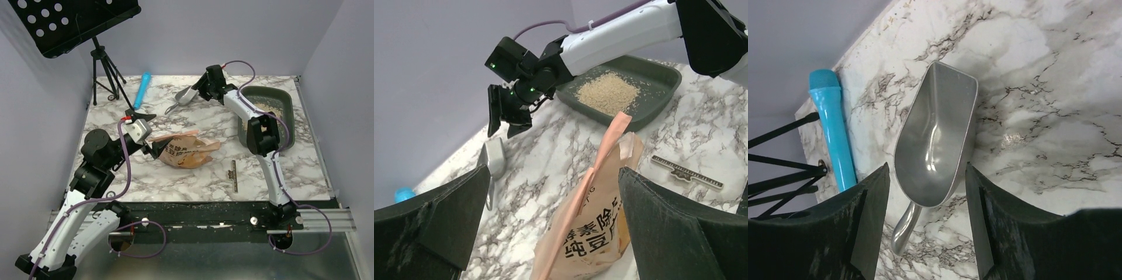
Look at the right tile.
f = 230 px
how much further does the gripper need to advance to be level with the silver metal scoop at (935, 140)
87 millimeters

